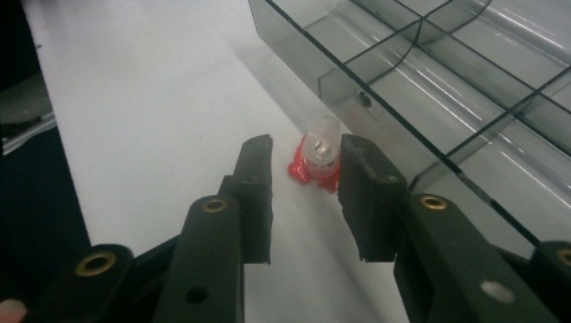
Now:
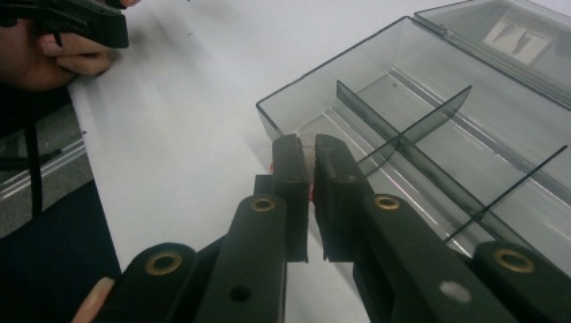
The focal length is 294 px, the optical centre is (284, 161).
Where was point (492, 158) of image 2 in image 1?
[534, 53]
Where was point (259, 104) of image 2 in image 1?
out of view
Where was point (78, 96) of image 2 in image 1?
[32, 9]
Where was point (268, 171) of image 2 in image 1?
[259, 77]
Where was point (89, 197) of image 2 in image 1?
[55, 137]
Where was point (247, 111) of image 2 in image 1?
[235, 16]
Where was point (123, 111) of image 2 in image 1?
[85, 22]
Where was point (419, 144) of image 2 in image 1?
[443, 42]
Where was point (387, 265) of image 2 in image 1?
on the gripper
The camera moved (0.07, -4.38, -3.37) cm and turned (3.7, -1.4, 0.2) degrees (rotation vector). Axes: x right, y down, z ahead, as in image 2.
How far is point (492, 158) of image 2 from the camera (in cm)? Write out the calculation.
In image 1: (534, 53)
Lens distortion: small
Without the rotation = (534, 53) rotated by (-3.7, 1.4, -0.2) degrees = (541, 71)
Parallax in y = 71 − 158 = -87 px
Pixels from centre = 71 − 161 = -90 px
Depth = (focal length × move down − pixels from centre × move ahead) / parallax = (294 × (-4.38) − (-90) × (-3.37)) / (-87) = (-1287.72 − 303.3) / (-87) = -1591.02 / (-87) = 18.3 cm
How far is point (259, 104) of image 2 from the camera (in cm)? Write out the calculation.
In image 1: out of view, so can't triangulate
Estimated depth ≈ 17.5 cm
